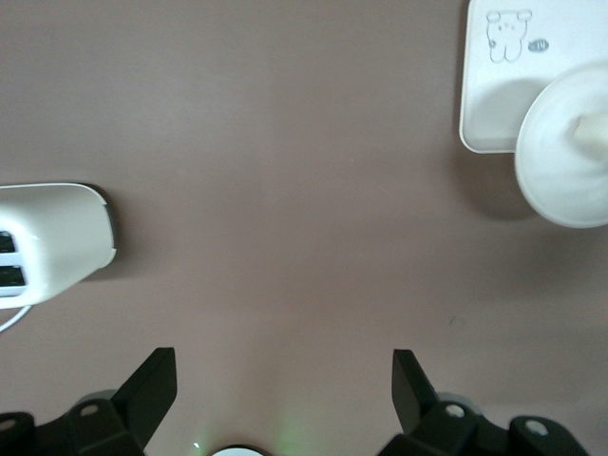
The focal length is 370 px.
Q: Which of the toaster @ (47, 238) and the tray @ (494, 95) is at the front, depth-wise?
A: toaster
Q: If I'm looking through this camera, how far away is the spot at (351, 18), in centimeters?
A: 49.3
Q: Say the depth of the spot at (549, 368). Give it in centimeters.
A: 63.6
